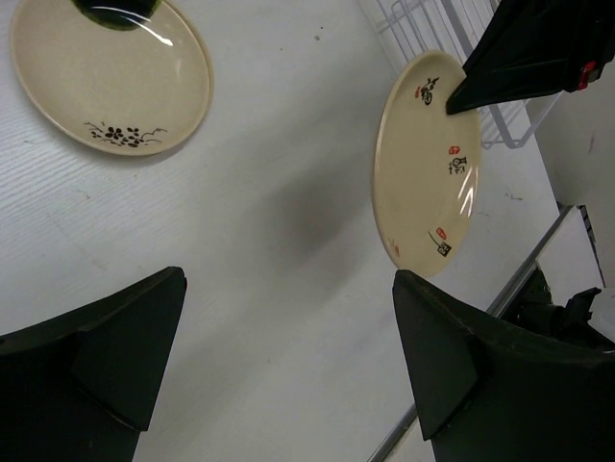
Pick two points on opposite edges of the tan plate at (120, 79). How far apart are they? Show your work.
Physical size: about 15.4 cm
Edges: (18, 77), (212, 77)
Size in pixels = 212 - 18 = 194 px
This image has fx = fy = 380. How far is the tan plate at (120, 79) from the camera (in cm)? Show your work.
Depth = focal length * physical size / size in pixels = 380 * 15.4 / 194 = 30.2 cm
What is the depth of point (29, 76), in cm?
28.6
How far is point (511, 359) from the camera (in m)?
0.065
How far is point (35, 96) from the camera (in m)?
0.281
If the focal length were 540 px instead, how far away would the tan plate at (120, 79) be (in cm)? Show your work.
Depth = focal length * physical size / size in pixels = 540 * 15.4 / 194 = 42.9 cm
